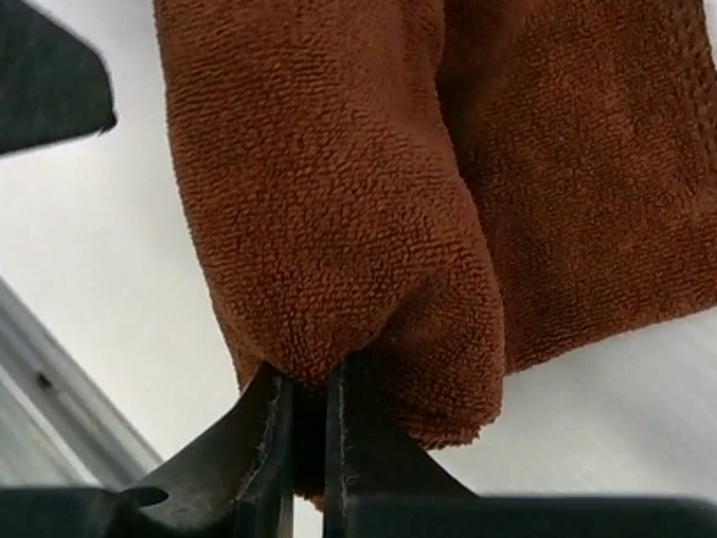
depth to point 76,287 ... 28.3 centimetres.
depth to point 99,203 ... 26.4 centimetres.
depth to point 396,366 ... 13.2 centimetres.
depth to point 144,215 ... 25.2 centimetres.
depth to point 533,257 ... 17.7 centimetres.
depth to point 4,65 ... 9.7 centimetres.
